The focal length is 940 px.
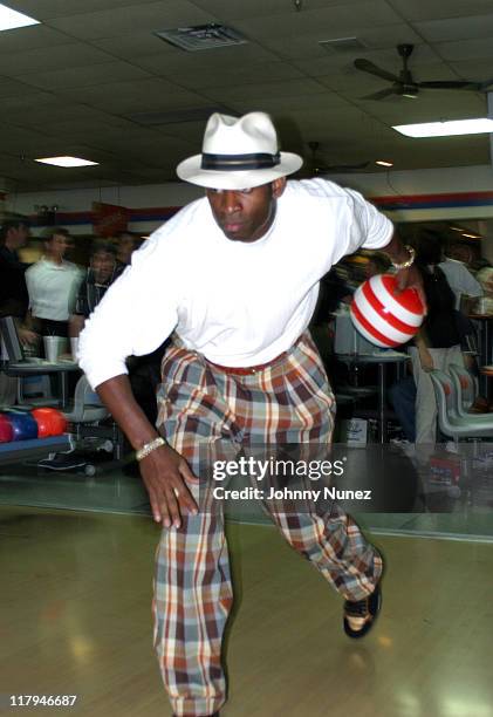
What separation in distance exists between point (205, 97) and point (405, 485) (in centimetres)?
525

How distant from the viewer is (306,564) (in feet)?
11.5

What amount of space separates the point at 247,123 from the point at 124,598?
1738 millimetres

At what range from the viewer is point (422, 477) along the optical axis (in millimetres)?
4605

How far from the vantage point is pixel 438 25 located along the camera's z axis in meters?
6.47

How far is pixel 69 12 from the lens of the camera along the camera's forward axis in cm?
617

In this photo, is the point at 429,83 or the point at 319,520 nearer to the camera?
the point at 319,520

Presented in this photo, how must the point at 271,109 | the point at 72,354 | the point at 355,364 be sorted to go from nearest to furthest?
the point at 72,354
the point at 355,364
the point at 271,109

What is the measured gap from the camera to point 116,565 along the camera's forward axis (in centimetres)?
352

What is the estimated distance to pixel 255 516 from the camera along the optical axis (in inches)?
167

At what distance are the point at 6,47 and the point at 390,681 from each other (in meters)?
5.94

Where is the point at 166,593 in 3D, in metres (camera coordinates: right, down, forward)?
(-0.17, 0.50, 2.00)

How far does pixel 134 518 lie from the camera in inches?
170

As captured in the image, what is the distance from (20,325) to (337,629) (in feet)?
11.9

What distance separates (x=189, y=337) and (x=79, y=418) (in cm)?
345

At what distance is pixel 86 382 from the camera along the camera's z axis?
5.43 meters

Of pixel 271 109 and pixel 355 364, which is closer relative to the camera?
pixel 355 364

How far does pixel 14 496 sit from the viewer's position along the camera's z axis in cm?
487

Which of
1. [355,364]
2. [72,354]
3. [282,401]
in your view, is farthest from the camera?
[355,364]

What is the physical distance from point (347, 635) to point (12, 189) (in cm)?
1300

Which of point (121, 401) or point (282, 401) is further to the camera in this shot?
point (282, 401)

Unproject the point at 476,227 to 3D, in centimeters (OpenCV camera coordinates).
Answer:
(371, -211, 1515)

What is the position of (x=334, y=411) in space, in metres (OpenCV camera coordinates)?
(0.23, 0.14, 2.41)
